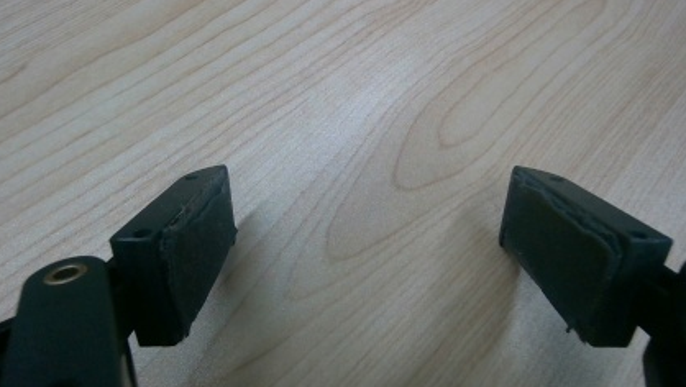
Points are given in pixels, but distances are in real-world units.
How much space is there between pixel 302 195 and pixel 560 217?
67mm

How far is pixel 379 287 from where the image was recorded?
0.097 metres

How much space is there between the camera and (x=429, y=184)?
0.111 m

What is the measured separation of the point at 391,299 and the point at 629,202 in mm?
81

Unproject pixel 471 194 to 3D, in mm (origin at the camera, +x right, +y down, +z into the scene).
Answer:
(39, 0, 109)

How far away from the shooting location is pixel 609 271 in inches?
2.43

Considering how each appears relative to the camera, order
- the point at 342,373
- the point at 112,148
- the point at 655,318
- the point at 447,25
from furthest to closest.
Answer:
the point at 447,25 → the point at 112,148 → the point at 342,373 → the point at 655,318

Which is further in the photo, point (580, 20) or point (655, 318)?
point (580, 20)

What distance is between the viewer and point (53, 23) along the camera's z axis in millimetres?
138

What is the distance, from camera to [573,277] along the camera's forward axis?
0.070 meters

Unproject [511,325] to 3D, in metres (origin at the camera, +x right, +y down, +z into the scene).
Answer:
(0.044, 0.035, 0.093)

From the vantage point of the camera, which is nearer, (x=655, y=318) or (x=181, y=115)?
(x=655, y=318)

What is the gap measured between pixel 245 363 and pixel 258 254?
0.028m

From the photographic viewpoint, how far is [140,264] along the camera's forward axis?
61mm

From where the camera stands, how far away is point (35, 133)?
0.118 meters

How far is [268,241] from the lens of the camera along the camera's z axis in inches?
4.02

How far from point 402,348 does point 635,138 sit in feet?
0.346

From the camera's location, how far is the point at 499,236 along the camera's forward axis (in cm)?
10.3

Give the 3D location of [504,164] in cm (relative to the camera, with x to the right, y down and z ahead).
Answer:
(5.2, -0.9, 11.4)

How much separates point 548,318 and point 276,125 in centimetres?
9.9

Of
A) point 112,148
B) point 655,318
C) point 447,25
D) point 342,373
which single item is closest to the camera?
point 655,318

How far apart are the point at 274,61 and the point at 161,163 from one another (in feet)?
0.179

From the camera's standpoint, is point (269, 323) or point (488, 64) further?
point (488, 64)
